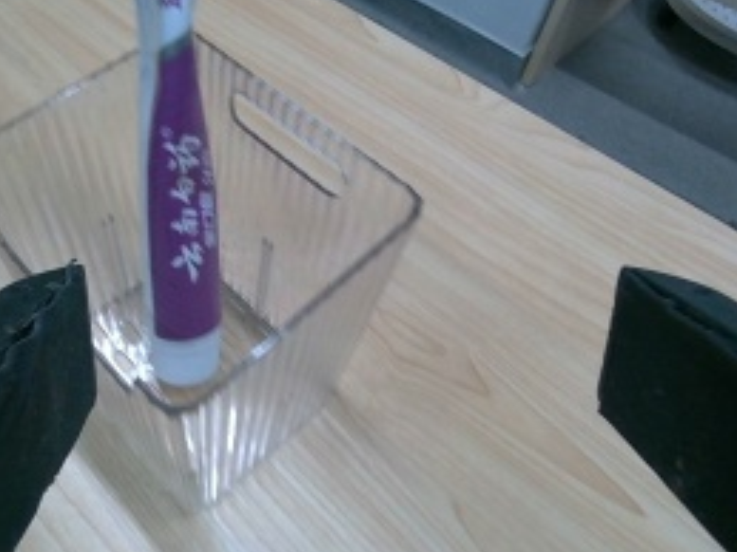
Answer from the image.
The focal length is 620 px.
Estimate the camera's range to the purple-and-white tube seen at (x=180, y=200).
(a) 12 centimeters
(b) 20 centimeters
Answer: b
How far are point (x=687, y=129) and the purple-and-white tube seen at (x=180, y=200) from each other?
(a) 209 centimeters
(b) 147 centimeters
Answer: b
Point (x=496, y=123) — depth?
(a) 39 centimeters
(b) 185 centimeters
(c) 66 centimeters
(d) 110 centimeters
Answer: a
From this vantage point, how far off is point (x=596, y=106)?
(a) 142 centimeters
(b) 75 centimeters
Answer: a
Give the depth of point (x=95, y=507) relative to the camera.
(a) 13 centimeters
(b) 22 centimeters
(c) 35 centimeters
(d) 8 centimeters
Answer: b
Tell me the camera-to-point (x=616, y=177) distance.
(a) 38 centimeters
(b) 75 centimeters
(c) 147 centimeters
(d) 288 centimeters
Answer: a
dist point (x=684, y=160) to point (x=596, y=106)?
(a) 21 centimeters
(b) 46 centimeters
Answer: a
